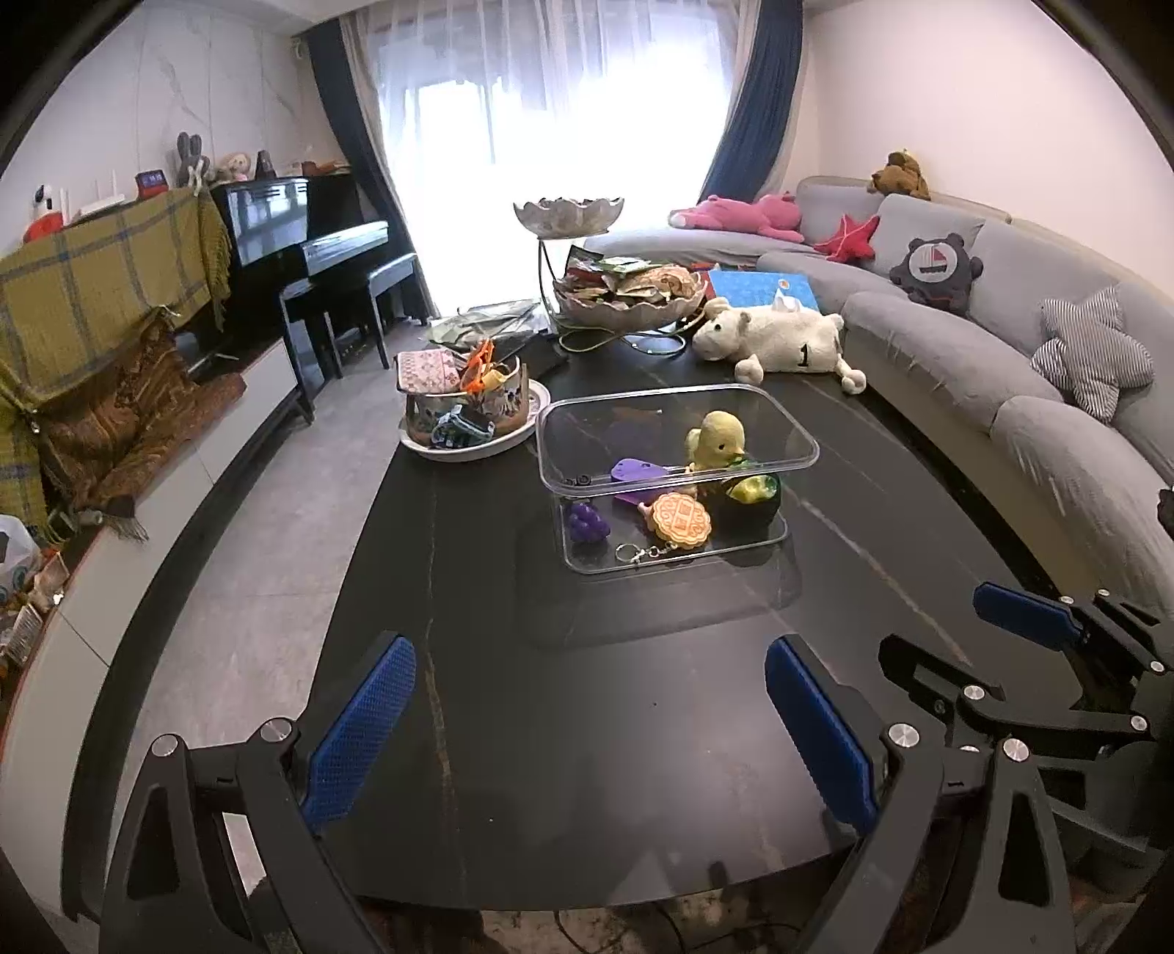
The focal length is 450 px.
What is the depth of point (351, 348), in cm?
219.0
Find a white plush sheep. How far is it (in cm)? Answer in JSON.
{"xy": [784, 336], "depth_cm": 64.6}
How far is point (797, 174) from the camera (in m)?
2.136
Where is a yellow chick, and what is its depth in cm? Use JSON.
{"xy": [715, 445], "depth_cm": 40.2}
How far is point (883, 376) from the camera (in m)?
1.115
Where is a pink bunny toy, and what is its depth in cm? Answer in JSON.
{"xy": [772, 216], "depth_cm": 203.5}
